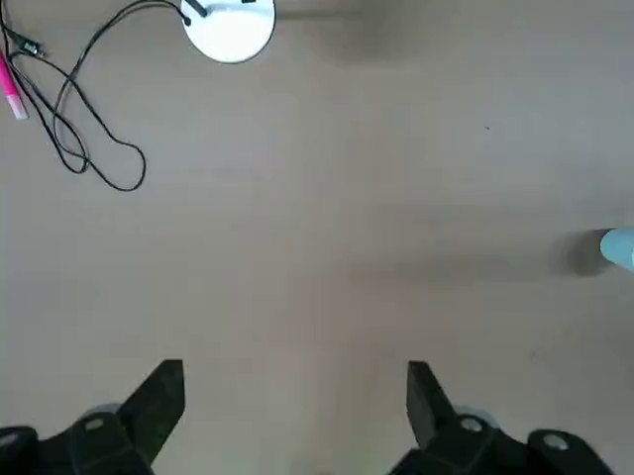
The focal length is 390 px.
Where in the image do you see a blue cup, and how far from the camera (in cm)? Return JSON.
=> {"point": [619, 246], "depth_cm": 59.1}
Along the viewing direction, how far away is point (95, 369)? Report lengths in cm. Return JSON.
=> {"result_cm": 68.1}
